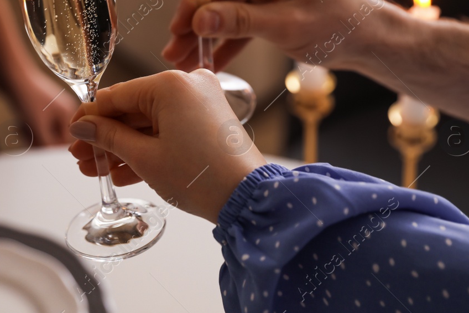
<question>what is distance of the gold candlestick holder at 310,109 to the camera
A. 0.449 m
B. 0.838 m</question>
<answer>B.</answer>
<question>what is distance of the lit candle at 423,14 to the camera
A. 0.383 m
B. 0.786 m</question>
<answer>B.</answer>
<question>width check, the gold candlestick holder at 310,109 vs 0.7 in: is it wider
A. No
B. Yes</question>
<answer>B.</answer>
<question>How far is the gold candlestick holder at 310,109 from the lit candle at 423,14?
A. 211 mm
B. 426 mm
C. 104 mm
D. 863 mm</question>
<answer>C.</answer>
